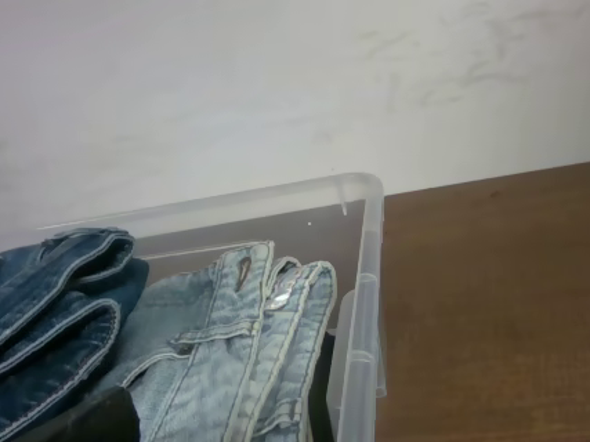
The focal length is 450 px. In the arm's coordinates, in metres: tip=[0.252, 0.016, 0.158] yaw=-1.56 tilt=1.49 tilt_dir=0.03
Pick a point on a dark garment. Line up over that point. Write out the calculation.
Dark garment: at (17, 316)
Spot straight below the gripper: below the image
Gap right in the image ~ -0.177 m
Gap up in the image ~ 0.110 m
Image right, in the arm's axes = (cos(yaw), sin(yaw)) = (cos(-1.56), sin(-1.56)) = (0.011, -1.000)
Image up, in the arm's axes = (-sin(yaw), cos(yaw)) = (1.000, 0.011)
Move = gap right * image right + gap up * image up = -0.177 * (0.011, -1.000) + 0.110 * (1.000, 0.011) = (0.108, 0.178) m
Target = tip + move = (0.252, 0.016) + (0.108, 0.178) = (0.360, 0.194) m
Distance to move = sqrt(0.108**2 + 0.178**2) = 0.208 m
Lined up before the move (within 0.02 m)? 0.208 >= 0.02, so no
